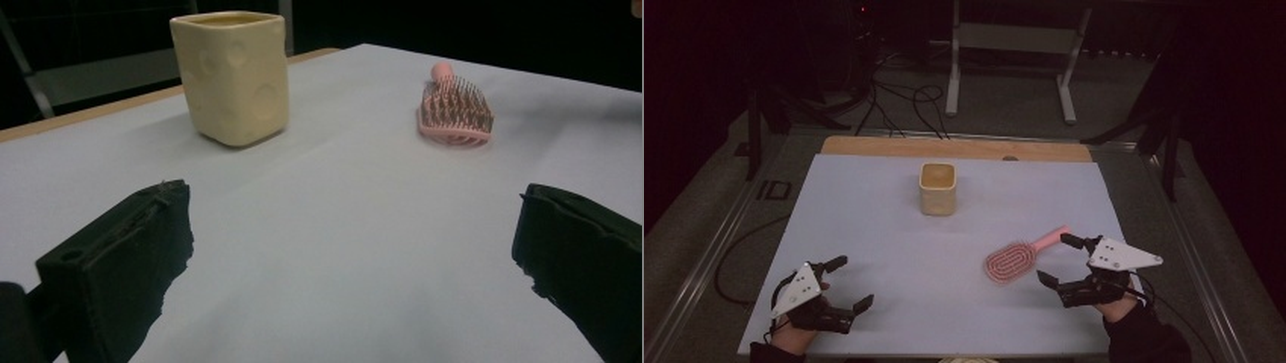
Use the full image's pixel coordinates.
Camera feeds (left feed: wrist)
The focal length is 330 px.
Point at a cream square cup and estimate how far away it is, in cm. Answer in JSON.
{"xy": [232, 73], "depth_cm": 27.3}
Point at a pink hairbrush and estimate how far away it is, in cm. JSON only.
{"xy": [454, 110], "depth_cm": 34.3}
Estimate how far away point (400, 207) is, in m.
0.247
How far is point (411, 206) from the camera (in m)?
0.248
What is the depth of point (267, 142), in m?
0.331
